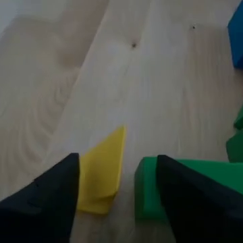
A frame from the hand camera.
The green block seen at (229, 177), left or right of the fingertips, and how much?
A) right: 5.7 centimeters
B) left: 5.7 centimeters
A
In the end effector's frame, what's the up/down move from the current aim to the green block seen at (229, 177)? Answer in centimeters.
down: 1.0 centimeters
